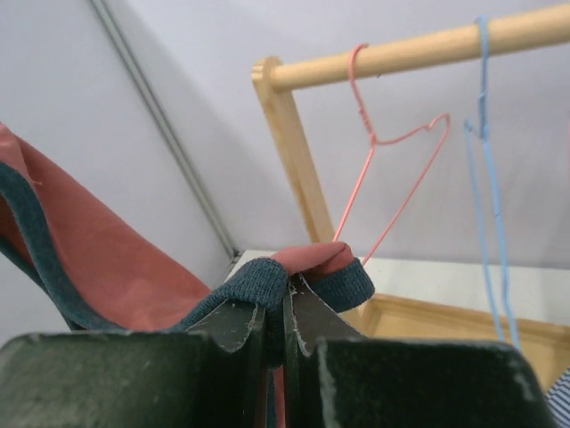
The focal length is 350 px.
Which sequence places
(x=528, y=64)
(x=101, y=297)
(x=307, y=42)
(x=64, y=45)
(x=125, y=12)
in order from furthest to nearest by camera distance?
(x=125, y=12)
(x=64, y=45)
(x=307, y=42)
(x=528, y=64)
(x=101, y=297)

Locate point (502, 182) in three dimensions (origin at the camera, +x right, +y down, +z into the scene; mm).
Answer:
(416, -66, 661)

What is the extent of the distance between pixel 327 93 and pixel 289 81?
33.7 cm

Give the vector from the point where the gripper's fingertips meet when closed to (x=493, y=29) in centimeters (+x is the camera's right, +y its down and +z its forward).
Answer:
(16.5, -16.4, 11.7)

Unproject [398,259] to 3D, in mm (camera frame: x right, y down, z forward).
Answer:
(288, 106, 884)

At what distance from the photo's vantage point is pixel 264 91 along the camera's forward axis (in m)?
0.386

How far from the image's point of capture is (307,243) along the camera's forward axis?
3.249 feet

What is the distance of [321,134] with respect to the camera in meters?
0.752

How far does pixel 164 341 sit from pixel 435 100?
68.3cm

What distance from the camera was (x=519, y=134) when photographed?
59.5 cm

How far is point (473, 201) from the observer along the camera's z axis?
0.710 meters

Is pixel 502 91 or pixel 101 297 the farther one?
pixel 502 91

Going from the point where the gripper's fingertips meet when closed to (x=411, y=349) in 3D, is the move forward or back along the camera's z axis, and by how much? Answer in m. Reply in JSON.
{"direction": "back", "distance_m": 0.116}

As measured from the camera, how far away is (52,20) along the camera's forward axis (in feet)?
2.228

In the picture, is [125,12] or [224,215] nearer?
[125,12]

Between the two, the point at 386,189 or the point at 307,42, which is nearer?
the point at 307,42

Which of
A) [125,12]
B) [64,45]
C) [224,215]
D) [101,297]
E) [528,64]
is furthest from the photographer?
[224,215]

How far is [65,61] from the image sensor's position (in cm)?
70.2

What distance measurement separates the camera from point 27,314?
25.79 inches

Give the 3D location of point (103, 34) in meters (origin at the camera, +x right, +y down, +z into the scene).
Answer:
(-0.402, -0.405, 0.765)

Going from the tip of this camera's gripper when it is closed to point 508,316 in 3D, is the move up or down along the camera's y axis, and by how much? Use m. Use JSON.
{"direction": "down", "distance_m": 0.153}

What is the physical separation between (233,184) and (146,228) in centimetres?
25.5

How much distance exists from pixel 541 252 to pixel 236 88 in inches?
28.92

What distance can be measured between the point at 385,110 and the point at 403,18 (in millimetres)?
158

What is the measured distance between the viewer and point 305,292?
0.105 meters

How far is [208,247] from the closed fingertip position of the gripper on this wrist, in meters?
0.949

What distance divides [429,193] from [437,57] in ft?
1.594
